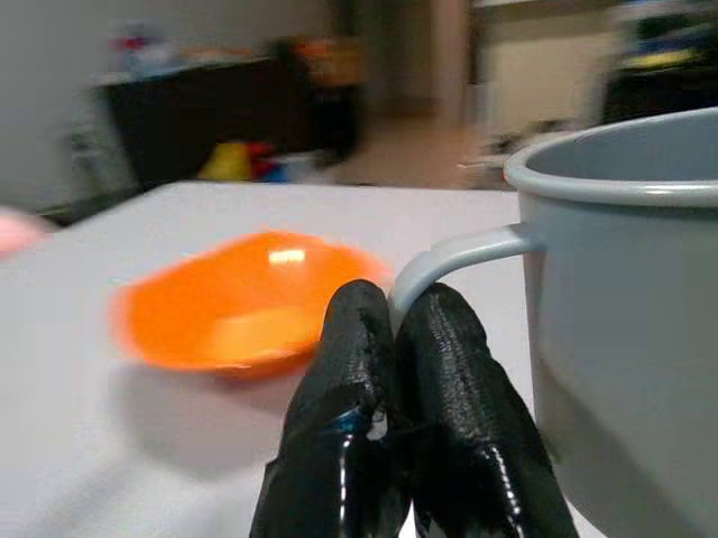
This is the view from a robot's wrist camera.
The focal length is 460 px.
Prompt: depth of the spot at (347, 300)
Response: 3.2 inches

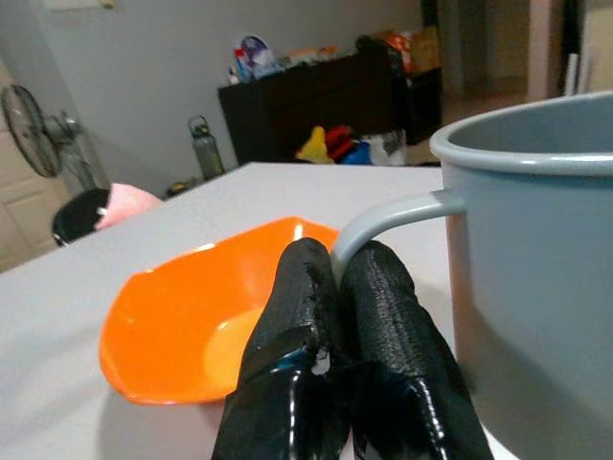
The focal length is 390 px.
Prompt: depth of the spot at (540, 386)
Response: 3.3 inches

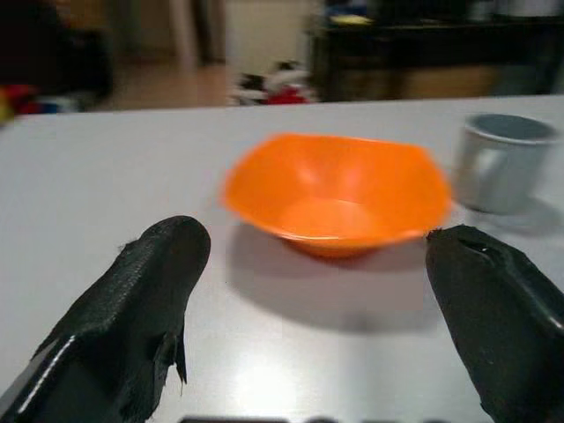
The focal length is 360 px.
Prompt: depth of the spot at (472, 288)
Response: 3.1 inches

